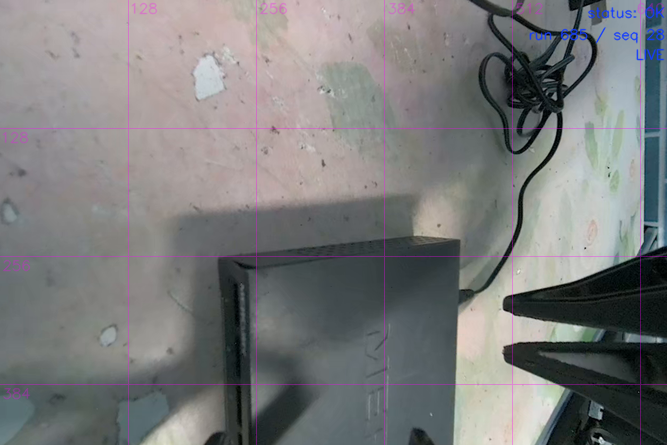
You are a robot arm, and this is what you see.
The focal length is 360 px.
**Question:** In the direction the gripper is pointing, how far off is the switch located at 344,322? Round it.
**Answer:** approximately 1 inch

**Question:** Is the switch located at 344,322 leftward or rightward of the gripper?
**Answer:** right

